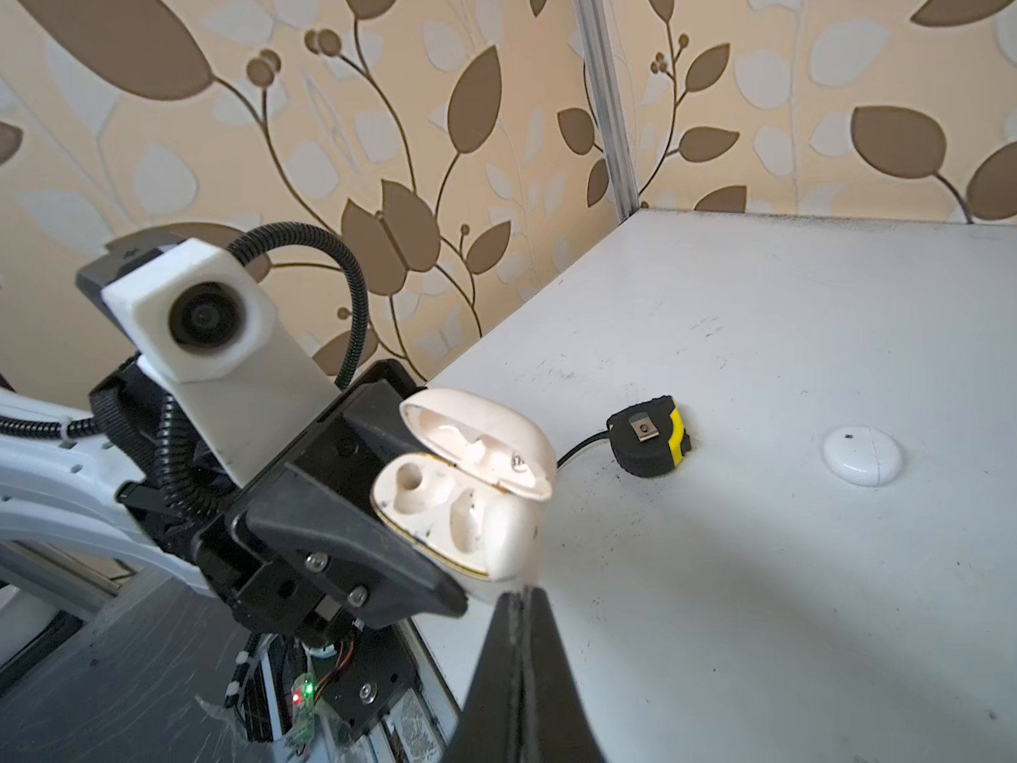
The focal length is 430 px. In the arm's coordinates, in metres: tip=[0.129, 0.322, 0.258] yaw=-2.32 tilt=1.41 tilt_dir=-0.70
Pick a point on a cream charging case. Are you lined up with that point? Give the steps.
Cream charging case: at (461, 499)
Where the gripper would land if it went straight down: below the image
Gap right in the image ≈ -0.016 m
Gap up in the image ≈ 0.033 m
Image right, in the arm's axes = (cos(yaw), sin(yaw)) = (cos(-2.32), sin(-2.32)) = (-0.681, -0.732)
Image up, in the arm's axes = (-sin(yaw), cos(yaw)) = (0.732, -0.681)
Move = gap right × image right + gap up × image up = -0.016 × (-0.681, -0.732) + 0.033 × (0.732, -0.681) = (0.035, -0.011) m
Target = tip + move = (0.129, 0.322) + (0.035, -0.011) = (0.164, 0.311) m
Distance to move = √(0.035² + (-0.011)²) = 0.037 m
Lined up (within 0.02 m)? 0.037 ≥ 0.02, so no
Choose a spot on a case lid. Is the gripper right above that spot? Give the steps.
Case lid: at (482, 435)
Where the gripper would land if it went straight down: below the image
Gap right in the image ≈ -0.006 m
Gap up in the image ≈ 0.043 m
Image right, in the arm's axes = (cos(yaw), sin(yaw)) = (cos(-2.32), sin(-2.32)) = (-0.681, -0.732)
Image up, in the arm's axes = (-sin(yaw), cos(yaw)) = (0.732, -0.681)
Move = gap right × image right + gap up × image up = -0.006 × (-0.681, -0.732) + 0.043 × (0.732, -0.681) = (0.036, -0.025) m
Target = tip + move = (0.129, 0.322) + (0.036, -0.025) = (0.165, 0.297) m
Distance to move = √(0.036² + (-0.025)²) = 0.044 m
Lined up (within 0.02 m)? 0.044 ≥ 0.02, so no
